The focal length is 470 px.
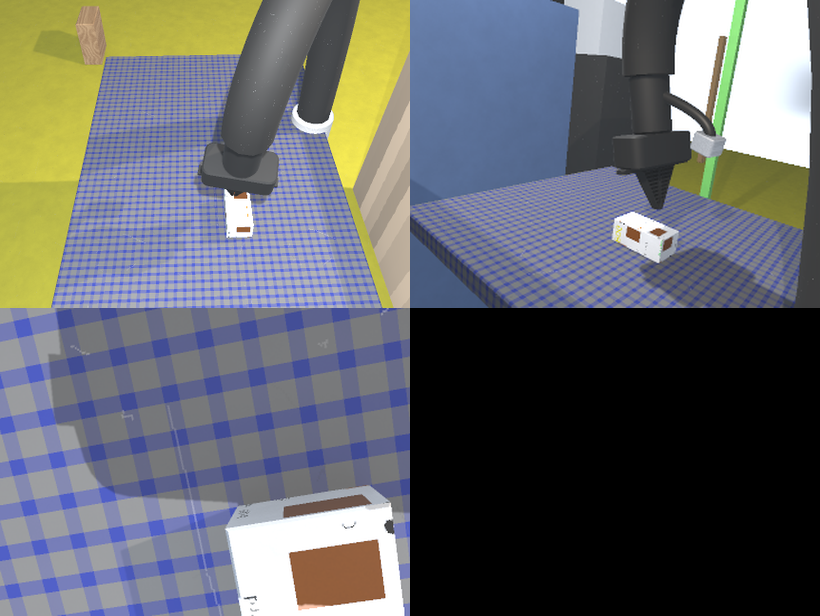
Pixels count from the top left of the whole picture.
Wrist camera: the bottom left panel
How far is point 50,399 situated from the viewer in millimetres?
166

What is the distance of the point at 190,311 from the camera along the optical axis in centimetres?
15.5

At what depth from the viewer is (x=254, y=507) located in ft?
0.485

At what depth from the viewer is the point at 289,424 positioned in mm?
153

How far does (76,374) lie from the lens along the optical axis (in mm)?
164

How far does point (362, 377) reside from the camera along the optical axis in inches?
5.81

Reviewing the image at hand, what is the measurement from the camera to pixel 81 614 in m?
0.172

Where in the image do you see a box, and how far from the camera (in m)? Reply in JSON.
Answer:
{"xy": [330, 602], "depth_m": 0.121}

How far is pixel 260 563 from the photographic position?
0.123m
